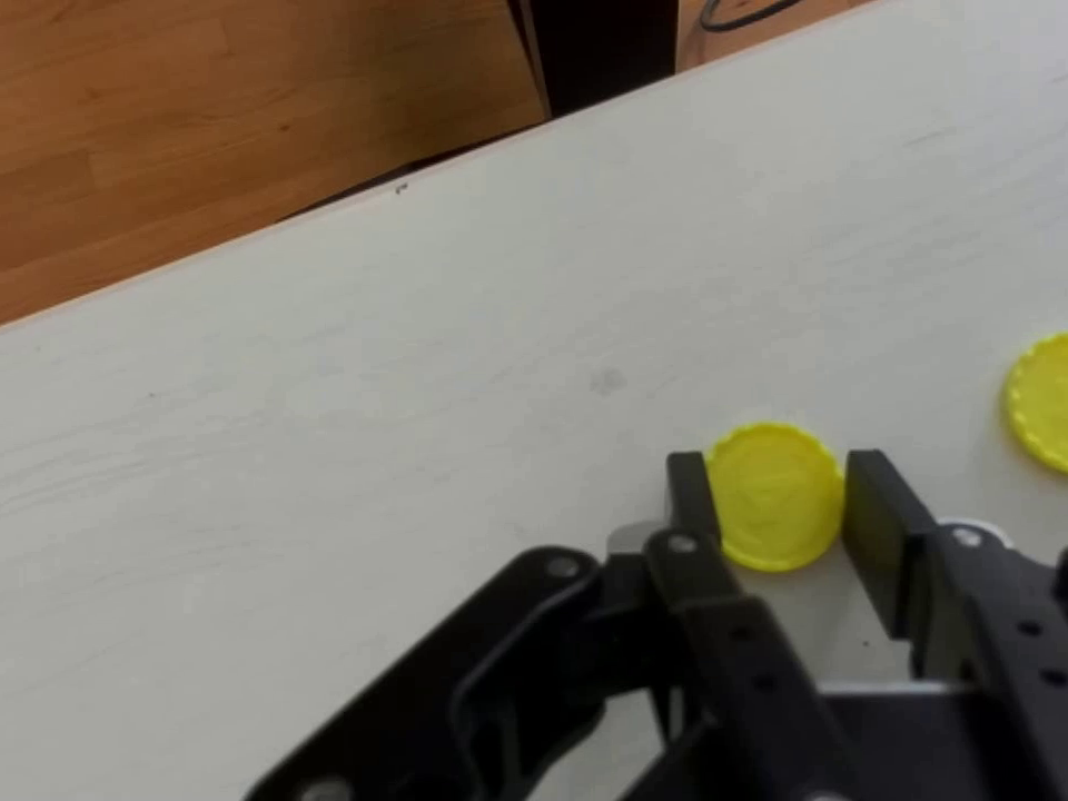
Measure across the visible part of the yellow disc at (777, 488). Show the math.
Physical size ≈ 3.3 cm
Endpoints: (764, 422), (794, 570)
Size in the image = √((794 − 764)² + (570 − 422)²) = 151 px
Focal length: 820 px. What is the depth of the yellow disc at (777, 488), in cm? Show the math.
Distance = focal length × physical size ÷ size in the image = 820 × 3.3 ÷ 151 = 17.9 cm
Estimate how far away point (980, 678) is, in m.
0.094
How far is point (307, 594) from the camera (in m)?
0.179
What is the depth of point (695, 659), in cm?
9.2
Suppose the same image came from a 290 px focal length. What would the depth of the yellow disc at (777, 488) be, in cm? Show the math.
Distance = focal length × physical size ÷ size in the image = 290 × 3.3 ÷ 151 = 6.3 cm
